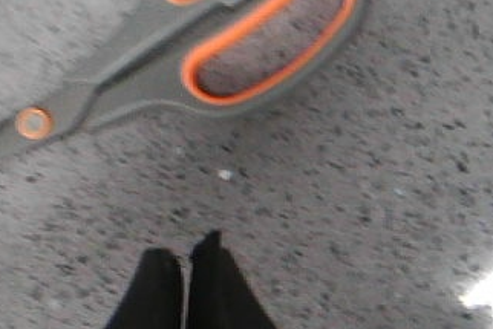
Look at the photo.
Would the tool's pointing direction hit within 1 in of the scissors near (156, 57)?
Yes

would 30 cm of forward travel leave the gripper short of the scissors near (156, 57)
No

